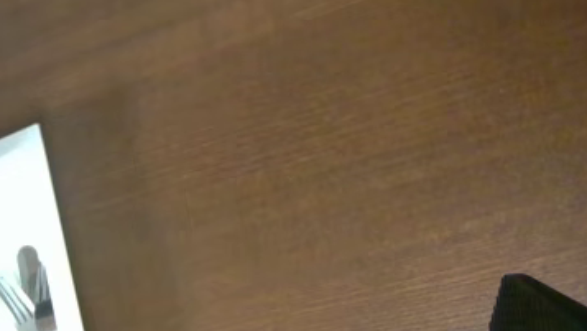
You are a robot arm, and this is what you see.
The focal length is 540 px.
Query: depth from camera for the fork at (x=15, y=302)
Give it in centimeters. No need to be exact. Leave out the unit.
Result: 41
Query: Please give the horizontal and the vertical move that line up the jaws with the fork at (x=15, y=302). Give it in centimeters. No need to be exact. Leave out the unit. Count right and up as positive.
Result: (-17, -24)
